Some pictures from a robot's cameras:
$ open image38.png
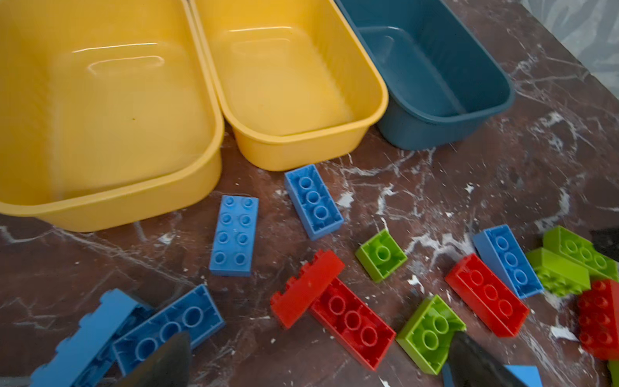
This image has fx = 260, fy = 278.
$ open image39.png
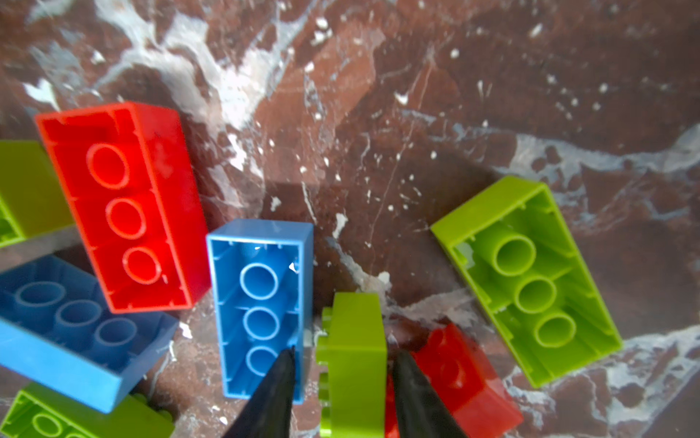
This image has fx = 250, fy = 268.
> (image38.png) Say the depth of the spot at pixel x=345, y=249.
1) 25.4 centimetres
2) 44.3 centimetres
1) 25.4 centimetres
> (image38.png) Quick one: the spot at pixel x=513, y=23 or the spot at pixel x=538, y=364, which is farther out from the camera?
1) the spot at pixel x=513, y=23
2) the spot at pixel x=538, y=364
1) the spot at pixel x=513, y=23
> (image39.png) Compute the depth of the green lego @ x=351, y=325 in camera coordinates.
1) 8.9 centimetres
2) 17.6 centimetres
1) 8.9 centimetres
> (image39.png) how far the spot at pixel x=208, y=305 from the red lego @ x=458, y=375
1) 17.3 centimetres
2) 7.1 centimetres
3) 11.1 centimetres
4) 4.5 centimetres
3) 11.1 centimetres
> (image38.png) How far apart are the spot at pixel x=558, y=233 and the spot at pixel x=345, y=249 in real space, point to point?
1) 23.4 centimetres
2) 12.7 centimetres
1) 23.4 centimetres
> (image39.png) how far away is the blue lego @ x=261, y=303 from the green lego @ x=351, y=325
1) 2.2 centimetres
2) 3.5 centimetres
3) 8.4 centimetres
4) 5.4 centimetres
2) 3.5 centimetres
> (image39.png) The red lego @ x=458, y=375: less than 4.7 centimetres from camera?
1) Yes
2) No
2) No
